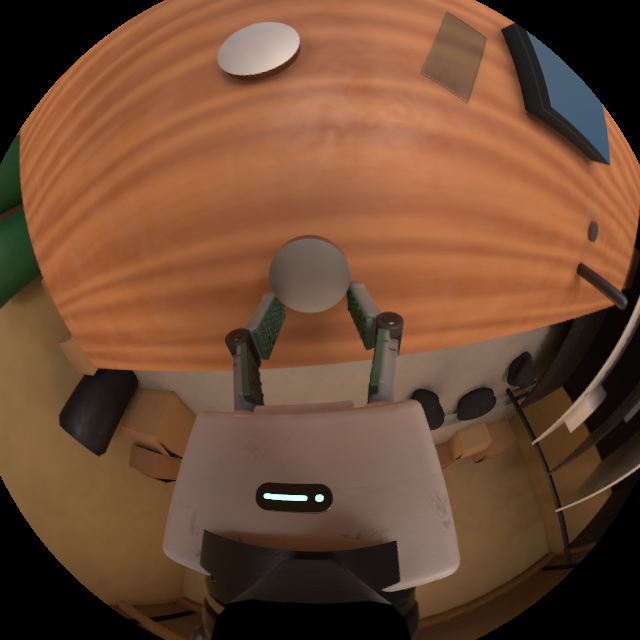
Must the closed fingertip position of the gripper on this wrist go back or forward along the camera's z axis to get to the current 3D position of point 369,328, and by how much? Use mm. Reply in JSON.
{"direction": "back", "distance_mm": 38}

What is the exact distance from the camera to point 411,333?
0.255m

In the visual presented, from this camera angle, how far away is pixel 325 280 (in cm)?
14.5

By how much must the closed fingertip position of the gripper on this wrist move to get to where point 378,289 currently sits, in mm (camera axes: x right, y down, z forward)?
(66, -22, 61)

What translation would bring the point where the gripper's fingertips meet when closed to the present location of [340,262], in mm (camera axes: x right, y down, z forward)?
(18, -28, -21)

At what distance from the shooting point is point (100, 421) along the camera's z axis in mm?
983

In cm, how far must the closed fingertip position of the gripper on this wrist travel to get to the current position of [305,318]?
8.4

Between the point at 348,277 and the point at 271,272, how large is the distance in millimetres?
53

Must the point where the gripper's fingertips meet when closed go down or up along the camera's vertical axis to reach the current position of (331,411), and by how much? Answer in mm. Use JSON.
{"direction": "down", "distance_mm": 37}

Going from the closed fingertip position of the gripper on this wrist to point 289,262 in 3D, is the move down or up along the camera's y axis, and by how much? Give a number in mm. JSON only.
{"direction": "up", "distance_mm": 28}

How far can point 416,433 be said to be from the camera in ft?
0.159

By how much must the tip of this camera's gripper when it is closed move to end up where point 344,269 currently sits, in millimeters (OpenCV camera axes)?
(21, -24, -18)

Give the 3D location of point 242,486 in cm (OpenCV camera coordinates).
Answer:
(-2.0, 4.3, 4.1)

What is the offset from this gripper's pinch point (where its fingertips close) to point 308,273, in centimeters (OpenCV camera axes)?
(-0.4, -2.1, -1.6)

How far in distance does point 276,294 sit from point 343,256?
54 millimetres

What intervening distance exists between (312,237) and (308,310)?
54 millimetres

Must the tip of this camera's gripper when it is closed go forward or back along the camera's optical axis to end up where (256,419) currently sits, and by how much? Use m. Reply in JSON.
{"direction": "back", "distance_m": 0.099}

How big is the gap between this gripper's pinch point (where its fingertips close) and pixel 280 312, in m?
0.026

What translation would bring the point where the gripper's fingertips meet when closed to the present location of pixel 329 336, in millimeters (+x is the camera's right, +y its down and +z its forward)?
(16, 30, 98)

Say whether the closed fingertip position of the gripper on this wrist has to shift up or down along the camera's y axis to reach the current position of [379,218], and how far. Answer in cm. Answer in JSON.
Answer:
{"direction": "up", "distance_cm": 8.3}
